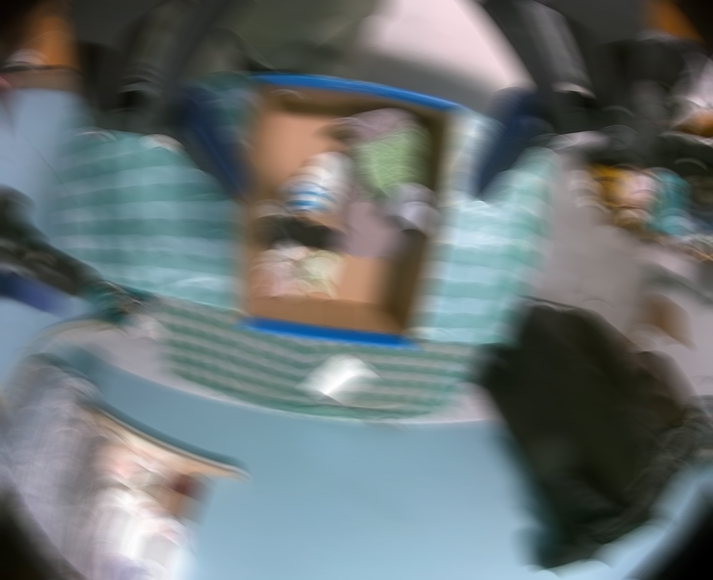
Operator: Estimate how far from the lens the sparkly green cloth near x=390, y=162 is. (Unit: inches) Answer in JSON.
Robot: {"result_in": 12.0}
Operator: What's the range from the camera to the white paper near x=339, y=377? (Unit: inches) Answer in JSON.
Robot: {"result_in": 36.4}
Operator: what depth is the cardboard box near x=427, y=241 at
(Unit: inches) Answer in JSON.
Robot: {"result_in": 13.3}
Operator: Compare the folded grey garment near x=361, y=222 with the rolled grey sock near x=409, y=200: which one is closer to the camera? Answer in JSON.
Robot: {"result": "rolled grey sock"}
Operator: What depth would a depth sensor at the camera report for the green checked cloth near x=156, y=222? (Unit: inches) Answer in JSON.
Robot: {"result_in": 14.8}
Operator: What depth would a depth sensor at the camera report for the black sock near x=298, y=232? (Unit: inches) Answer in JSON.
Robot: {"result_in": 13.5}
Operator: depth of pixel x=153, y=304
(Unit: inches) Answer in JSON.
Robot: {"result_in": 40.3}
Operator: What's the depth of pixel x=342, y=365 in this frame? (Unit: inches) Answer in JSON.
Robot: {"result_in": 35.7}
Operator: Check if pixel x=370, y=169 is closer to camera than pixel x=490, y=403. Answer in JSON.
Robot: {"result": true}
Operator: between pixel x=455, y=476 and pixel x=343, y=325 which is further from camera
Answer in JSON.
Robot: {"result": "pixel x=455, y=476"}
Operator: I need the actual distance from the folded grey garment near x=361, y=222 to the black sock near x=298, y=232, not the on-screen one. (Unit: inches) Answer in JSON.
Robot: {"result_in": 3.3}
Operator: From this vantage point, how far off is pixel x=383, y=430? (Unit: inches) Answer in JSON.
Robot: {"result_in": 36.5}
